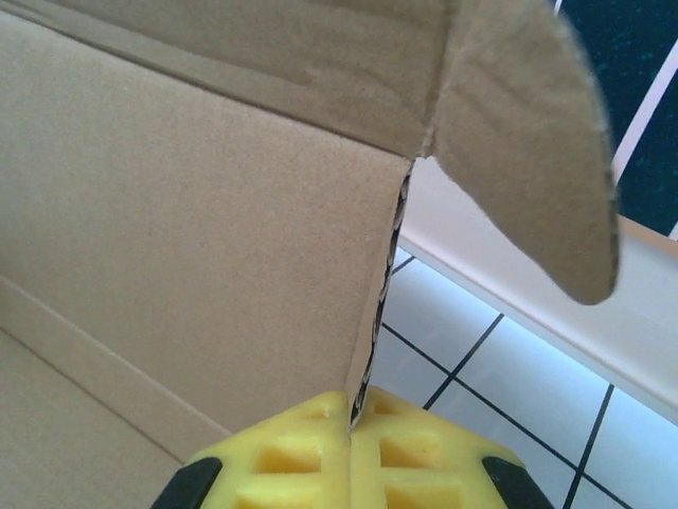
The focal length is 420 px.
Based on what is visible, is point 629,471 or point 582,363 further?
point 582,363

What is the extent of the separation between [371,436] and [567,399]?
311mm

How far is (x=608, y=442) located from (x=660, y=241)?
154 mm

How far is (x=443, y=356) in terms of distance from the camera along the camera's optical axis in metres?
0.329

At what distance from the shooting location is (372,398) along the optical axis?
8.4cm

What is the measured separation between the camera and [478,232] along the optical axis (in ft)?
1.336

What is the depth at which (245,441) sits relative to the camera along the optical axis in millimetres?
69

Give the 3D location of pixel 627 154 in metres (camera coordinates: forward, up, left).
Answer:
(0.306, 0.077, -0.214)

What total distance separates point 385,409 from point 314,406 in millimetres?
14

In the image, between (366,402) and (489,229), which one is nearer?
(366,402)

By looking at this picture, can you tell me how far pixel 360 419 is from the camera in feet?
0.244

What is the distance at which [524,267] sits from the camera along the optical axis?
0.389 metres

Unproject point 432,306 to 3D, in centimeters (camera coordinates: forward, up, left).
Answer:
(37.0, -4.2, -8.3)

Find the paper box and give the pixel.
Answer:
(192, 234)

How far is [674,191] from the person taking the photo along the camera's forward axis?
29.7 cm

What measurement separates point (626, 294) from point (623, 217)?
2.58 inches

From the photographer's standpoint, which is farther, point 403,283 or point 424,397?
point 403,283

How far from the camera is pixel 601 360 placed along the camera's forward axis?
1.174 ft
